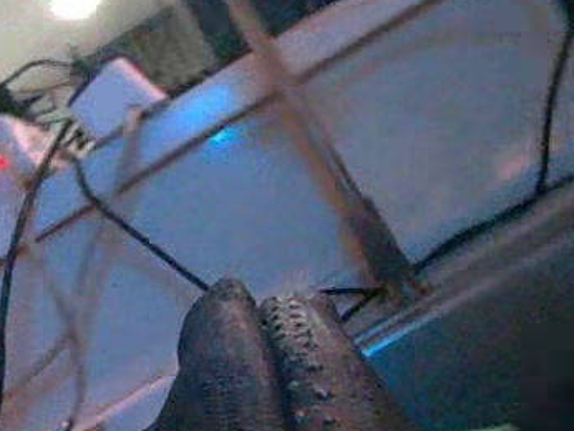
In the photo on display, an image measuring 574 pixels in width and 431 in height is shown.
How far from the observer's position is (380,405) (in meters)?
0.070

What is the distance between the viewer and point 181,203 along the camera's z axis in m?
0.587

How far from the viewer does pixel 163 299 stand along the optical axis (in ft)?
1.948

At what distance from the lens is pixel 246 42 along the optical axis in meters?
0.551

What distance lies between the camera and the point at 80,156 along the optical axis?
1.829ft

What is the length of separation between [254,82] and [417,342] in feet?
0.823

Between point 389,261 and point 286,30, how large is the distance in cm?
21.1

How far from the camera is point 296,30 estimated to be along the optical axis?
567 mm

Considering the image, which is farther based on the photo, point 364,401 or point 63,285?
point 63,285

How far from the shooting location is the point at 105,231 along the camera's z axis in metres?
0.582

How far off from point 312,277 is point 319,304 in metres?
0.513

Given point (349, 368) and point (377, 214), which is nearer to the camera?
point (349, 368)

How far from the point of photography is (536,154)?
0.627m

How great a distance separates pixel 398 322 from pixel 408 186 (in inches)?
5.64

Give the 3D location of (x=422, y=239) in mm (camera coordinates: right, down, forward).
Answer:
(120, 23, 619)

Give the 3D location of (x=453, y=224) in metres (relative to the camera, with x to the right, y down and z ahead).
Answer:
(0.147, 0.010, 0.621)

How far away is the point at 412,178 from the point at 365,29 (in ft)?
0.450

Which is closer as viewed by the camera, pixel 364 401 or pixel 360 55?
pixel 364 401

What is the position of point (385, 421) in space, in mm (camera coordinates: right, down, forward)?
(10, 21, 68)

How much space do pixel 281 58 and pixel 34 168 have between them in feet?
0.768

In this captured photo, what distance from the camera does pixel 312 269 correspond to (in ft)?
1.984
